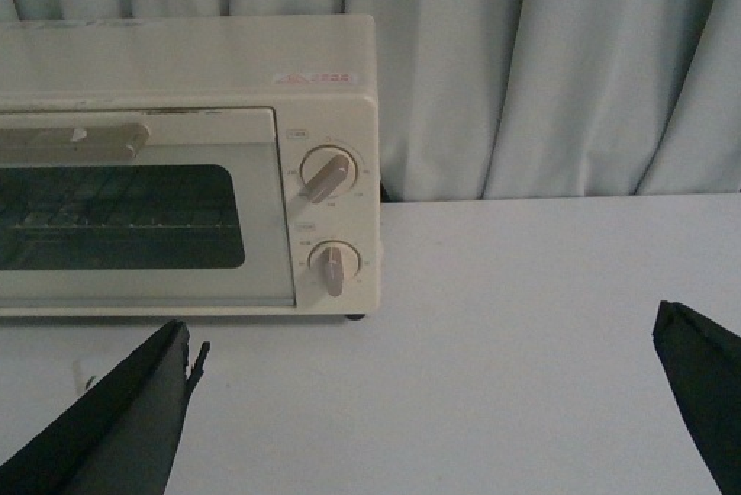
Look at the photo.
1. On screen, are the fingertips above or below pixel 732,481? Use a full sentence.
The fingertips appear above pixel 732,481 in the picture.
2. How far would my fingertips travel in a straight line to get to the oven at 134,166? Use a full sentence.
Measured at the fingertips, my distance to the oven at 134,166 is 318 millimetres.
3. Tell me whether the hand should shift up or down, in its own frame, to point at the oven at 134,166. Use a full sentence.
For pointing at the oven at 134,166, the required vertical shift in the tool frame is down.
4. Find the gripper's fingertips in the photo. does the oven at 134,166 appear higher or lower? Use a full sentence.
In the photo, the oven at 134,166 appears higher than the gripper's fingertips.
